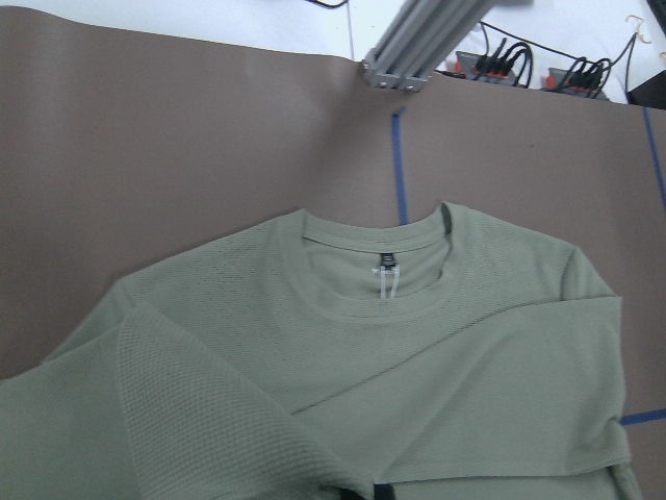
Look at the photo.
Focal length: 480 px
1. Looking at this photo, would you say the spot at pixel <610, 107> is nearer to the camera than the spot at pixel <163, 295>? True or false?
false
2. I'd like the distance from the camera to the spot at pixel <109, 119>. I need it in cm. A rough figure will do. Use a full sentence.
The spot at pixel <109, 119> is at a depth of 42 cm.
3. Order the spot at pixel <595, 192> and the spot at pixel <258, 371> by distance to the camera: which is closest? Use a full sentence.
Of the spot at pixel <595, 192> and the spot at pixel <258, 371>, the shallower in depth is the spot at pixel <258, 371>.
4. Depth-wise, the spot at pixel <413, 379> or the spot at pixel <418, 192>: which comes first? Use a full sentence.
In this photo, of the spot at pixel <413, 379> and the spot at pixel <418, 192>, the one closer to the camera is the spot at pixel <413, 379>.
